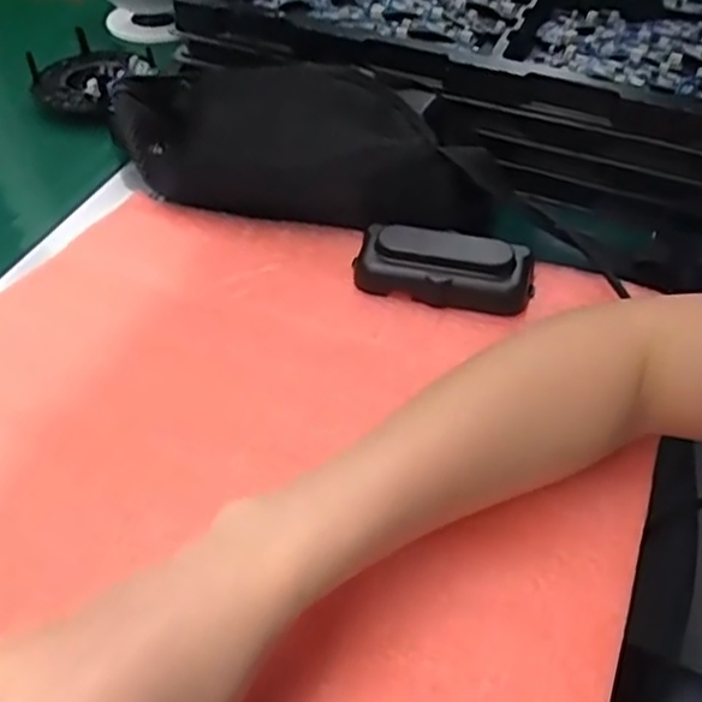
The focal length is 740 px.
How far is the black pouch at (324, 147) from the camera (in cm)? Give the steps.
Edges: (118, 140), (459, 169)
Actual size ≈ 23.2 cm
Apparent size = sqrt((459 - 118)^2 + (169 - 140)^2) = 342 px
Depth = focal length * actual size / apparent size = 740 * 23.2 / 342 = 50.2 cm
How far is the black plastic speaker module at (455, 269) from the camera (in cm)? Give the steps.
Edges: (353, 263), (534, 289)
Actual size ≈ 11.2 cm
Apparent size = sqrt((534 - 353)^2 + (289 - 263)^2) = 183 px
Depth = focal length * actual size / apparent size = 740 * 11.2 / 183 = 45.3 cm
